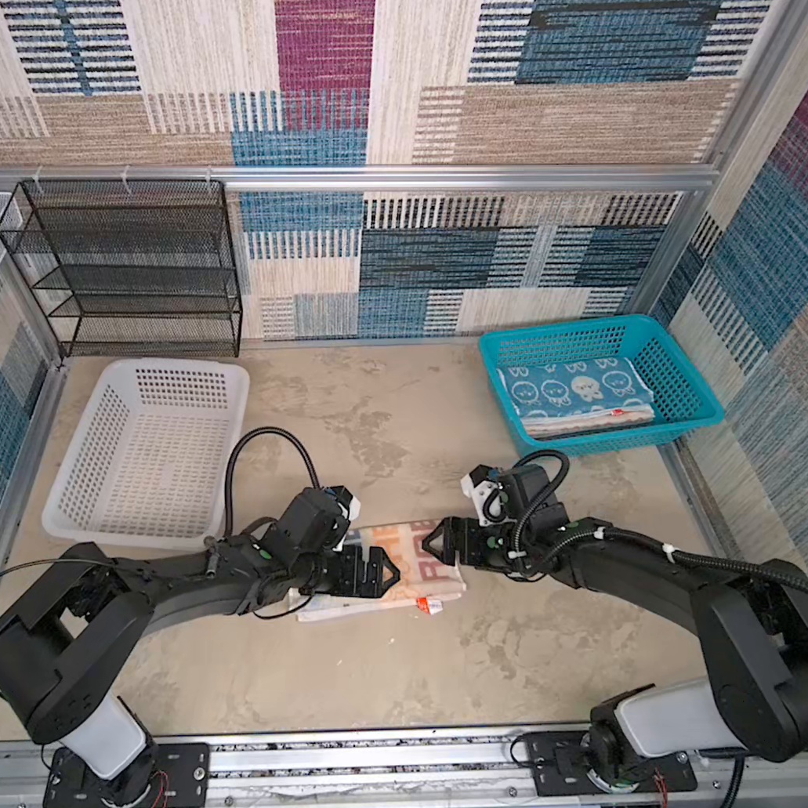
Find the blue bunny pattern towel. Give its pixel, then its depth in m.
(585, 392), 1.099 m
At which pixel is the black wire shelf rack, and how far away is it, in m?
(117, 266), 1.119 m
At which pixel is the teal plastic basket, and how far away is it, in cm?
(682, 401), 104.3 cm
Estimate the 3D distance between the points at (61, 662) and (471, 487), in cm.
60.2
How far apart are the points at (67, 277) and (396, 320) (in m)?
0.644
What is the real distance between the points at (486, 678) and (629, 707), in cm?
22.3
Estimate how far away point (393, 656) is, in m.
0.849
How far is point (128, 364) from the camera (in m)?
1.061
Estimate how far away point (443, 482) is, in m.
1.017
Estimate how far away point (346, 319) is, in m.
1.226
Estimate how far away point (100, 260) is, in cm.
110.6
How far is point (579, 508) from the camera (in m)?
0.981
